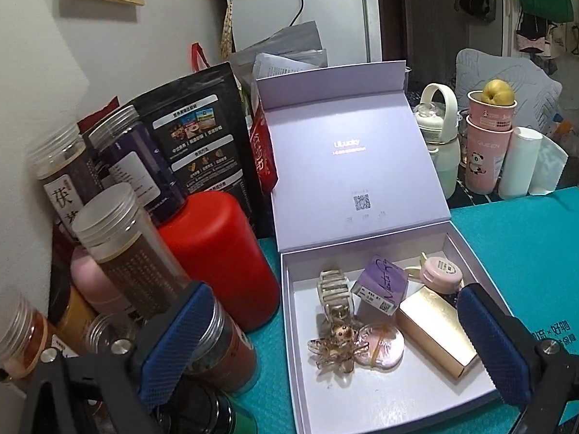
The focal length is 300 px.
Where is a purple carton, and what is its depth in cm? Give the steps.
Position in the image: (380, 289)
Edges: (361, 272), (404, 299)
Span in pixels = sqrt((404 - 361)^2 + (299 - 272)^2) = 51 px
Physical span: about 5.4 cm
Distance = focal length * physical span / span in pixels = 300 * 5.4 / 51 = 31.8 cm
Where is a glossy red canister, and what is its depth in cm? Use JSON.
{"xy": [218, 257], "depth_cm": 25.7}
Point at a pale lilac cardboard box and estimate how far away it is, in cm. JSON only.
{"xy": [385, 412], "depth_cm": 23.0}
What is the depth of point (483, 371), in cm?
24.5
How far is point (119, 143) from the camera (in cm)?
22.3
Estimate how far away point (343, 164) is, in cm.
39.2
